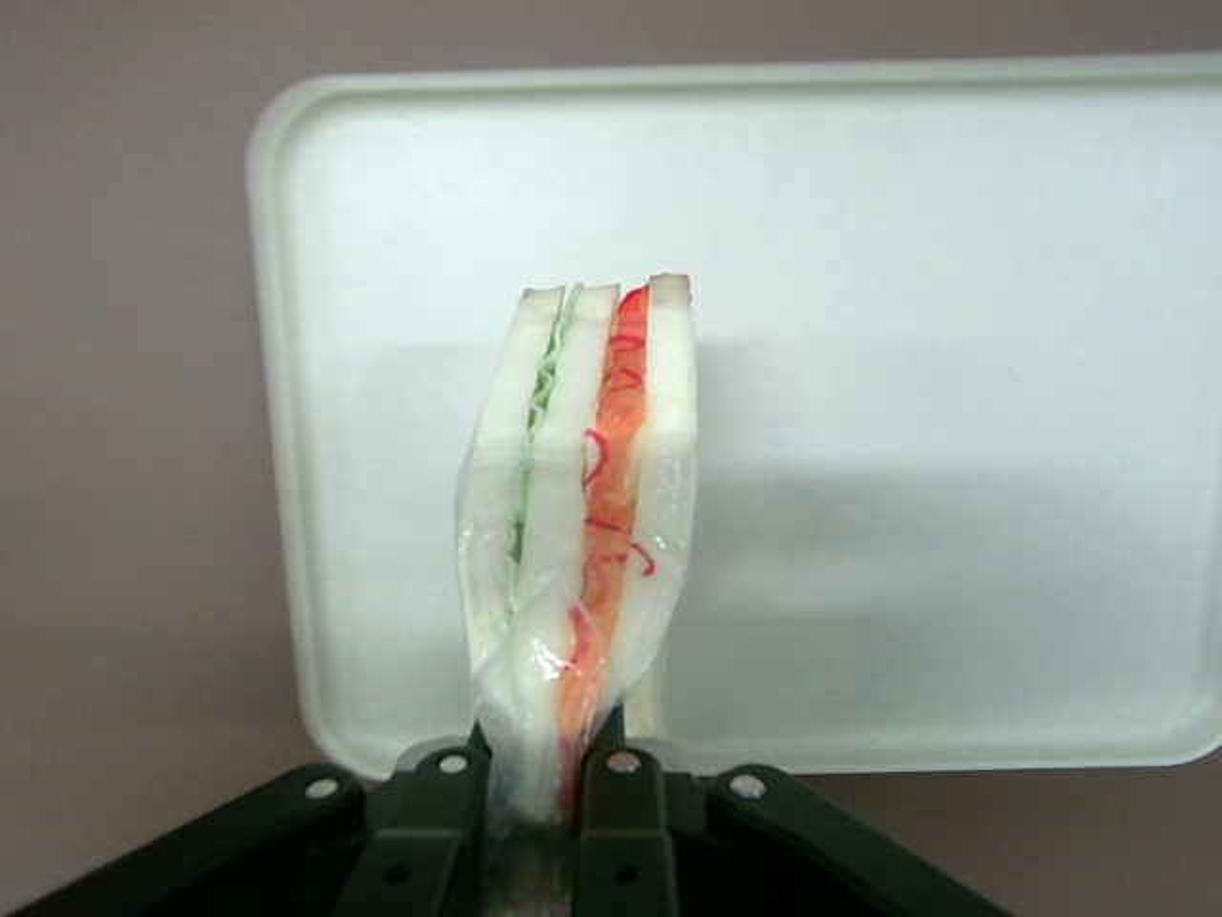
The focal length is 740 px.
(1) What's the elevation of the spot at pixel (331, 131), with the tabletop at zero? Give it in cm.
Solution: Its height is 0.0 centimetres.
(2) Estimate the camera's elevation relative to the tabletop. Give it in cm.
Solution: The camera is at 28.8 centimetres.
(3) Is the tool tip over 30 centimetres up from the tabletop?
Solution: No
